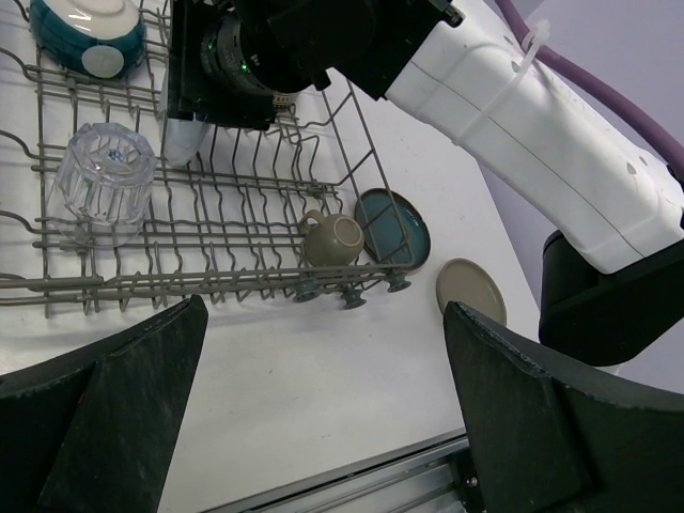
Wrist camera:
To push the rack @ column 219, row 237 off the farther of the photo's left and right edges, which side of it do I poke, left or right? Left
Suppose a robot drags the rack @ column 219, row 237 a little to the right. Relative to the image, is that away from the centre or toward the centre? Toward the centre
